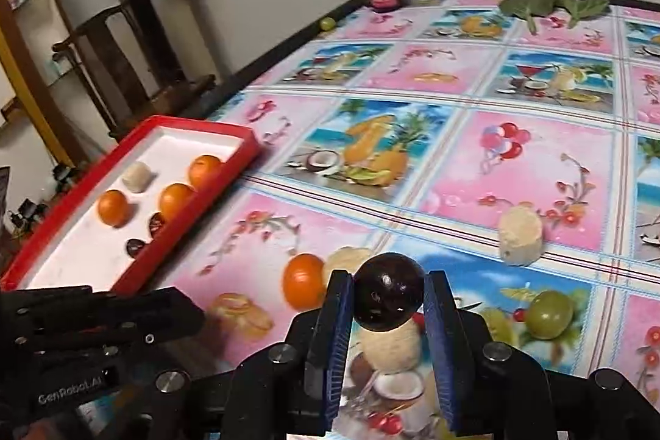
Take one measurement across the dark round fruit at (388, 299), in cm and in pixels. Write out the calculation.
Physical span: about 2.8 cm
Edge pixels: (388, 253), (388, 330)
Apparent span = 330 - 253 = 77 px
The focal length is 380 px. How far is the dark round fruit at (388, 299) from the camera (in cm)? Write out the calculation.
Depth = focal length * physical span / apparent span = 380 * 2.8 / 77 = 13.8 cm
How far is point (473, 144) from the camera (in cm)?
29.6
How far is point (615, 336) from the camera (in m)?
0.158
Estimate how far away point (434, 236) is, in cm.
23.8
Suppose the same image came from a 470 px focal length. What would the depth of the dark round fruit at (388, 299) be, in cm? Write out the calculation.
Depth = focal length * physical span / apparent span = 470 * 2.8 / 77 = 17.1 cm
